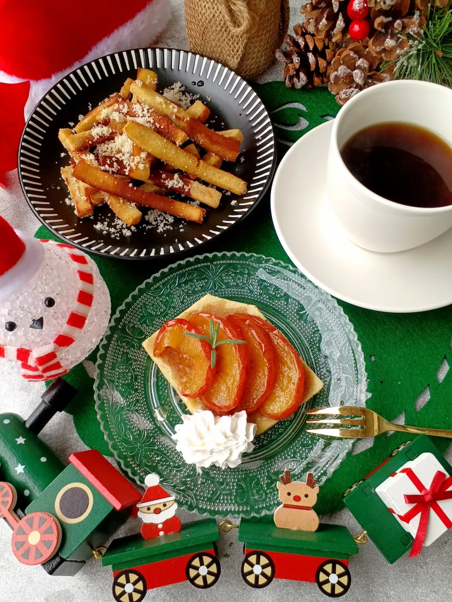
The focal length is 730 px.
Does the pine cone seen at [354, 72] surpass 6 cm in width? No
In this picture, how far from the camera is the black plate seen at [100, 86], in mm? Depth: 599 mm.
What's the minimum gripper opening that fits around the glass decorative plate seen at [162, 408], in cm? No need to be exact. Something like 19 cm.
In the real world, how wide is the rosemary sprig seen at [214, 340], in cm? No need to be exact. Probably around 3 cm.
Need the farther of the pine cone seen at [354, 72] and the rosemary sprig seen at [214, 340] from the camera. That would be the pine cone.
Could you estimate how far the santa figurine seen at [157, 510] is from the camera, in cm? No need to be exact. It's 47 cm away.
